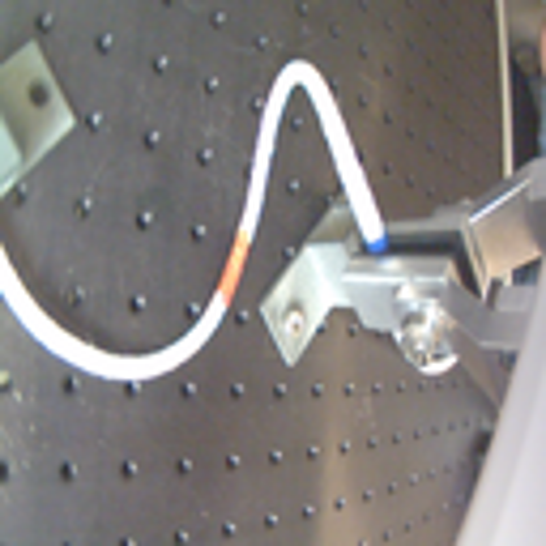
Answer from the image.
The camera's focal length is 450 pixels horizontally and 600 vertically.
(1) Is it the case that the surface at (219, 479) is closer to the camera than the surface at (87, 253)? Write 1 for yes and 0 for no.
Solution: 0
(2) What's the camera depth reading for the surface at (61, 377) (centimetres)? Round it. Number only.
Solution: 15
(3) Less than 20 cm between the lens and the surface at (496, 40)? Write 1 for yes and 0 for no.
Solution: 0
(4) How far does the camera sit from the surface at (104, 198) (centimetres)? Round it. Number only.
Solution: 16
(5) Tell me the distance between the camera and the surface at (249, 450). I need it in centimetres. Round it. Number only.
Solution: 20
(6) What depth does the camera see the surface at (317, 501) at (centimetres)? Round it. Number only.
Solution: 23
